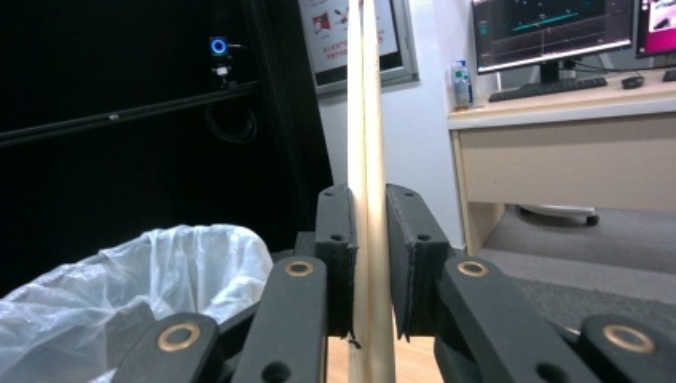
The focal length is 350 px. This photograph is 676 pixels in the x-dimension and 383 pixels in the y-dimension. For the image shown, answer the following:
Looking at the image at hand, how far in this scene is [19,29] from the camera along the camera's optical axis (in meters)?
1.034

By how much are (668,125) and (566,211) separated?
0.768 meters

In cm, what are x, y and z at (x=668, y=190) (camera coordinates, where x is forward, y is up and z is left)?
(113.9, 0.2, -109.7)

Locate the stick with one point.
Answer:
[364,120]

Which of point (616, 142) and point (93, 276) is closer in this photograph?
point (93, 276)

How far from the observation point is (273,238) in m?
1.840

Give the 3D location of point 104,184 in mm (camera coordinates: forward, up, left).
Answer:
(1231, 25, 832)

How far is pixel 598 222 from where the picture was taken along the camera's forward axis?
174.9 centimetres

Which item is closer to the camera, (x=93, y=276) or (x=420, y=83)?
(x=93, y=276)

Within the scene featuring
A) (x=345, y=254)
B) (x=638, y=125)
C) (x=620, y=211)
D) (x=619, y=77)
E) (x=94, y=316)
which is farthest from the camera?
(x=620, y=211)

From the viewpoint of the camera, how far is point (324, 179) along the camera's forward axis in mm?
1773

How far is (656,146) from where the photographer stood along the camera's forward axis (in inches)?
43.76

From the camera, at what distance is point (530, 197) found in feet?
4.663

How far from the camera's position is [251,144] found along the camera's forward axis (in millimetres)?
1697

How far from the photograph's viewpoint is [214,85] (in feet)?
4.955

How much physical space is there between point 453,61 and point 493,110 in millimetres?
298

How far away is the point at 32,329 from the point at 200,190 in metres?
1.285

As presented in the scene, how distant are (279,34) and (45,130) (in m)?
0.959
